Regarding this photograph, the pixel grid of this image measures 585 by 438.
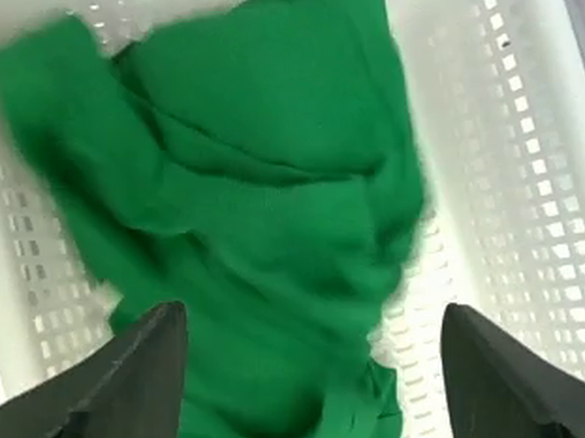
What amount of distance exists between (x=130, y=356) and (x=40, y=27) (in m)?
0.232

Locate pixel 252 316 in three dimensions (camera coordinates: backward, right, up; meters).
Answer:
(-0.344, -0.018, -0.045)

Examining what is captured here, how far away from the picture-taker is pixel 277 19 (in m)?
0.345

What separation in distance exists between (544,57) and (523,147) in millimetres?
48

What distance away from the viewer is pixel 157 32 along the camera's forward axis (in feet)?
1.133

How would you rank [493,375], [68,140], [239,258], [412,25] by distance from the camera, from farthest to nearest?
[412,25], [239,258], [68,140], [493,375]

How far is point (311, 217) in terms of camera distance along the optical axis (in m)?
0.348

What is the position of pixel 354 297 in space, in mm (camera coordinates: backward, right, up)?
(-348, 30, -37)

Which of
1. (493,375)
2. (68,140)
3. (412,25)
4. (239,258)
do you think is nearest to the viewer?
(493,375)

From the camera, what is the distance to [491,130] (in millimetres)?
379

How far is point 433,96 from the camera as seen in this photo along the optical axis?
413 mm

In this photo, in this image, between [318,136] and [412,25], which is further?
[412,25]

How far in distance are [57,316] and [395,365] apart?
0.607 feet

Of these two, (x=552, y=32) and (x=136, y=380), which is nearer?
(x=136, y=380)

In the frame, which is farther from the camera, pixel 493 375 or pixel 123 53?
pixel 123 53

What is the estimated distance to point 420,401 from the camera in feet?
1.317

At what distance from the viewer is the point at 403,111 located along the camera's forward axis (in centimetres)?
37.7

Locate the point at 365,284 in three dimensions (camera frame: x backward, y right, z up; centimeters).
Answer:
(-35.0, 3.5, -3.1)

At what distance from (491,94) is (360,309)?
13.0cm

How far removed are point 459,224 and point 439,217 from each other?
0.041 feet

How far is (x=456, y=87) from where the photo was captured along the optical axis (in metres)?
0.395

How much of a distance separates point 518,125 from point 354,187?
8.7cm

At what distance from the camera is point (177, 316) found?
5.57 inches
